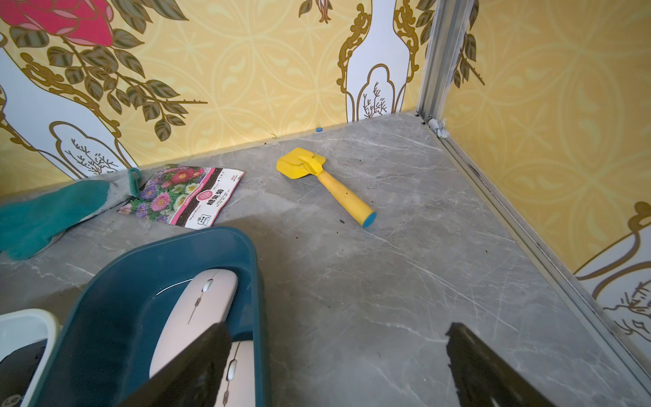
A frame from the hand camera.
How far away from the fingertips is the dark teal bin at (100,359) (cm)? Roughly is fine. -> 25
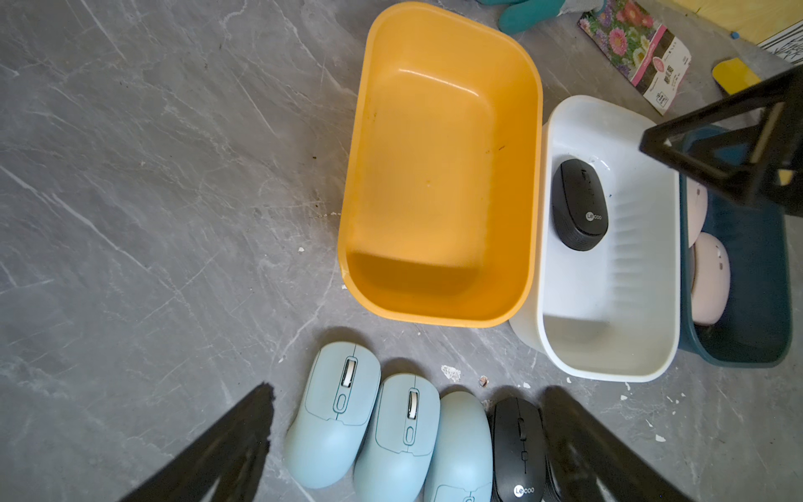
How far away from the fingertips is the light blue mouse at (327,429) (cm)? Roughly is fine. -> 15
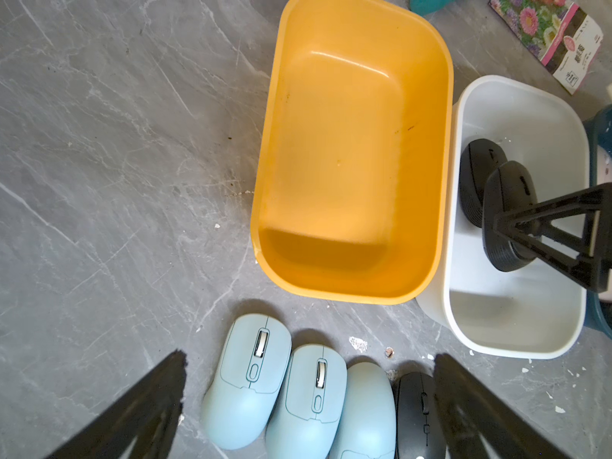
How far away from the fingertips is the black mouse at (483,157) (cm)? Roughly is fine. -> 30
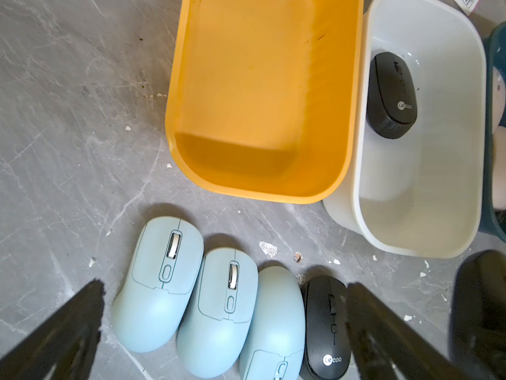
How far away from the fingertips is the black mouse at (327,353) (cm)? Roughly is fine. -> 21
